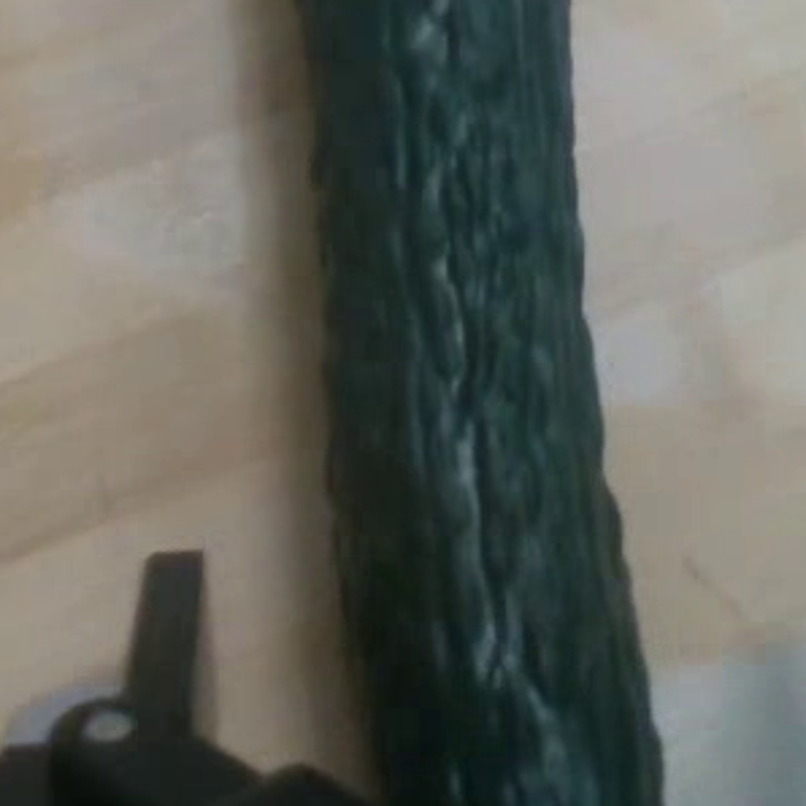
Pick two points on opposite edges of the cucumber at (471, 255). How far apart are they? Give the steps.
Actual size ≈ 3.2 cm
Opposite edges: (325, 272), (581, 244)
Size in pixels = √((581 − 325)² + (272 − 244)²) = 258 px
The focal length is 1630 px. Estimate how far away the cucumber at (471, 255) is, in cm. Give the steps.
Depth = focal length × actual size / size in pixels = 1630 × 3.2 / 258 = 20.2 cm
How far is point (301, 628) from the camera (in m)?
0.21
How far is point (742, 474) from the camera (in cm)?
22.3
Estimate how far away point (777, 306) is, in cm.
23.1
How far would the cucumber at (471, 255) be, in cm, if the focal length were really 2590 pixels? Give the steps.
Depth = focal length × actual size / size in pixels = 2590 × 3.2 / 258 = 32.1 cm
